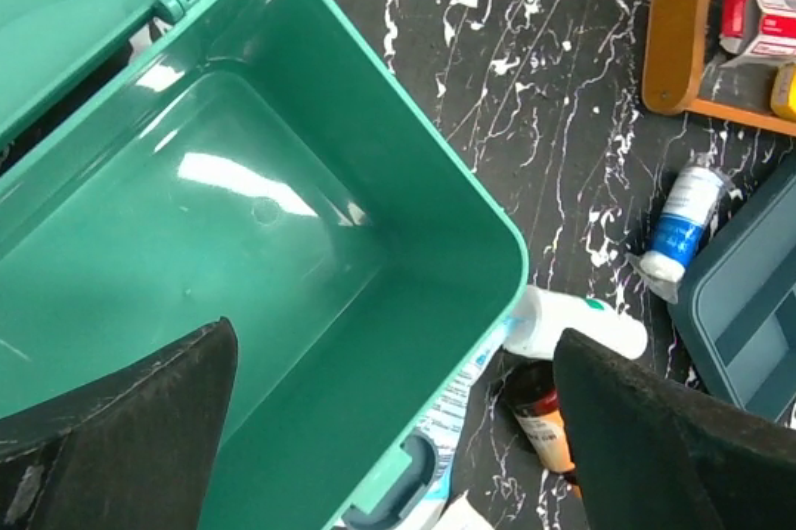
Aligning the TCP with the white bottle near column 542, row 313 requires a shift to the right.
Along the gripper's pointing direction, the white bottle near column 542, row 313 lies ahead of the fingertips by 12 cm.
